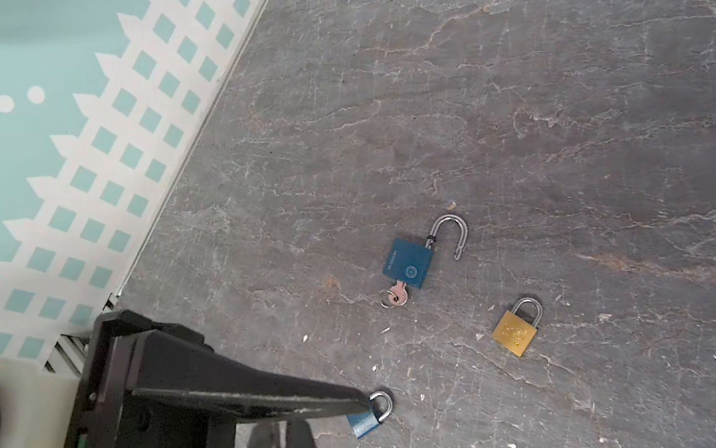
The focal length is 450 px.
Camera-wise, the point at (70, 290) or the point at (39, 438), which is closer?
The nearer one is the point at (39, 438).

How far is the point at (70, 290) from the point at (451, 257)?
About 55.6 centimeters, straight-line.

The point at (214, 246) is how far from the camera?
About 55.3 centimeters from the camera.

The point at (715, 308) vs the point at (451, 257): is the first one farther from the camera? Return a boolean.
False

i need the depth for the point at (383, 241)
About 46.0 centimeters from the camera.

